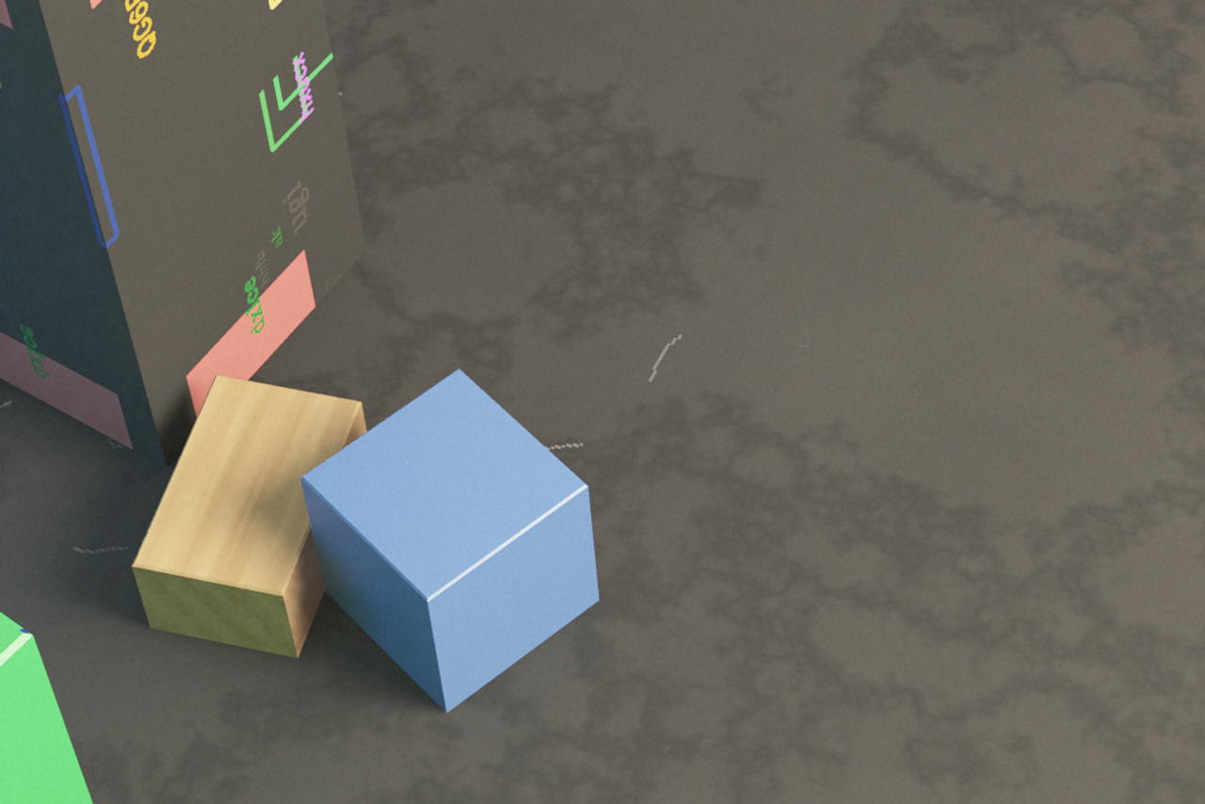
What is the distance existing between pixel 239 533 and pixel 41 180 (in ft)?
0.275

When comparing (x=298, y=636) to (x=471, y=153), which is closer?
(x=298, y=636)

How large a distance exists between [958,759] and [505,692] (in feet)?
0.311

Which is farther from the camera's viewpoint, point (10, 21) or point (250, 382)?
point (250, 382)

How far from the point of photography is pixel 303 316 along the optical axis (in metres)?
0.716

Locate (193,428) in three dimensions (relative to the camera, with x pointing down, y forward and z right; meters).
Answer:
(0.006, 0.669, -0.087)

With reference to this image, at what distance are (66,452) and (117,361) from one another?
0.127 feet

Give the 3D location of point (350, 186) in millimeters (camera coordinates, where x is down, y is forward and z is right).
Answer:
(-49, 709, -57)

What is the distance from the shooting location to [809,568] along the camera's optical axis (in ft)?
2.190

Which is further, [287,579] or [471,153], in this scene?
[471,153]

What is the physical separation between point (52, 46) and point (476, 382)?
0.151 m

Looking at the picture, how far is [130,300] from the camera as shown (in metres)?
0.650

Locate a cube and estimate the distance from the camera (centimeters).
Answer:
(453,538), 62.6 centimeters

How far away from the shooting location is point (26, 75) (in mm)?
602

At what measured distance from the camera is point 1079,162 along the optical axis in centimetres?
73.4

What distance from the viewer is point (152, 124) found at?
62.9 centimetres

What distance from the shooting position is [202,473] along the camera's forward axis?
0.662 meters

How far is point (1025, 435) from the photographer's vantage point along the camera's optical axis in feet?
2.251
